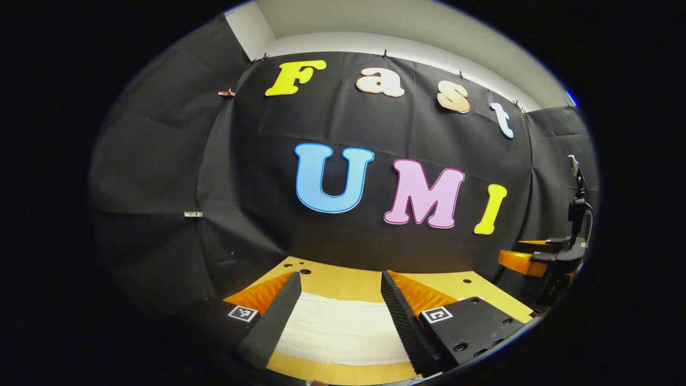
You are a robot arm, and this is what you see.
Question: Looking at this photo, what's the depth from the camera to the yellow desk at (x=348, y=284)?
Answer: The yellow desk at (x=348, y=284) sits about 0.664 m away.

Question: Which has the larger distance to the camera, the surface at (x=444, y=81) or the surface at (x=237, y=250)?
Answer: The surface at (x=237, y=250) is the more distant one.

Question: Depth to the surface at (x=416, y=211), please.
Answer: Depth: 0.667 m.

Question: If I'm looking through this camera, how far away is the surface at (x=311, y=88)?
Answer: I'd estimate 0.638 m.

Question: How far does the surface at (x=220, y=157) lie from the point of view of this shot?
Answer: Estimated at 0.707 m.

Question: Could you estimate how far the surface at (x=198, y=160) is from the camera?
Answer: Depth: 0.622 m.

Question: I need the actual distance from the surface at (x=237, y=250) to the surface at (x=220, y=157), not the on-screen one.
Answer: They're about 0.559 m apart.

